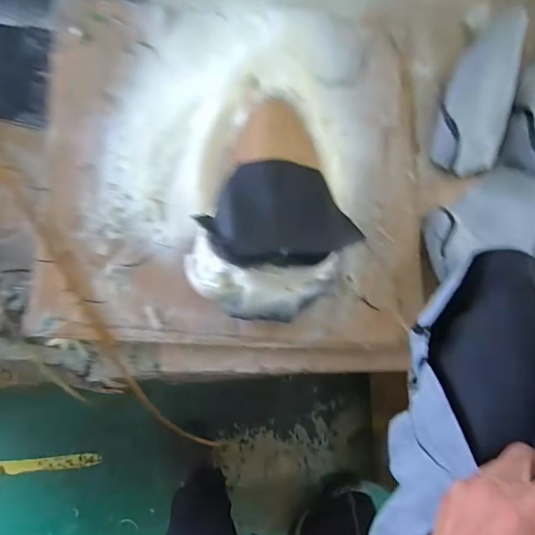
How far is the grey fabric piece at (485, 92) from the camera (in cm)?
72.9
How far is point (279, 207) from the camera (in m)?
0.544
